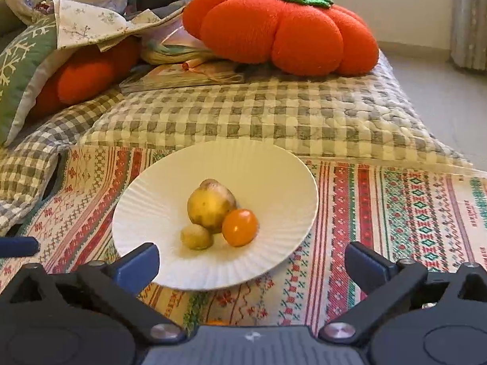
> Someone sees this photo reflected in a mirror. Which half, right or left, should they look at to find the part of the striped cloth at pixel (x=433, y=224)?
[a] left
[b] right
a
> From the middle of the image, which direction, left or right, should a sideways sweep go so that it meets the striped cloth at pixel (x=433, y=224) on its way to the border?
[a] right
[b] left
a
